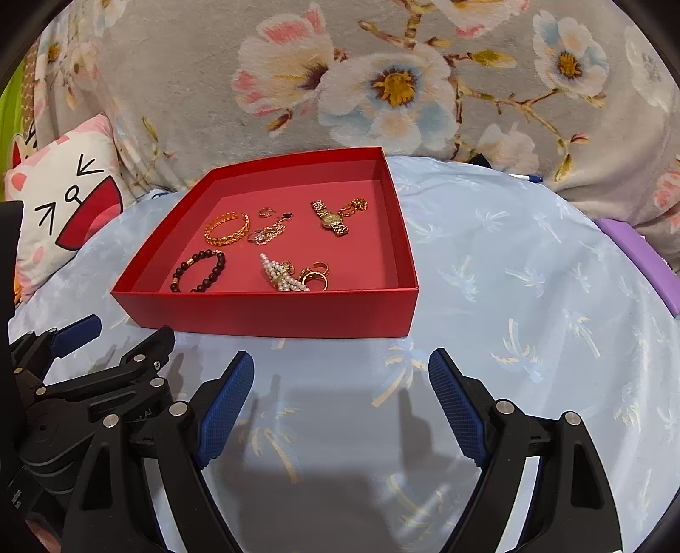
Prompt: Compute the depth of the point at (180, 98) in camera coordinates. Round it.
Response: 32 cm.

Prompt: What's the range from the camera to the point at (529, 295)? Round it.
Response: 20 cm.

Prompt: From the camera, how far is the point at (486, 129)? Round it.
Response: 33 cm.

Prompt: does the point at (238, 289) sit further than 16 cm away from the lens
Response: Yes.

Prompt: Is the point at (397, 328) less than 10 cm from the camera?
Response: No.

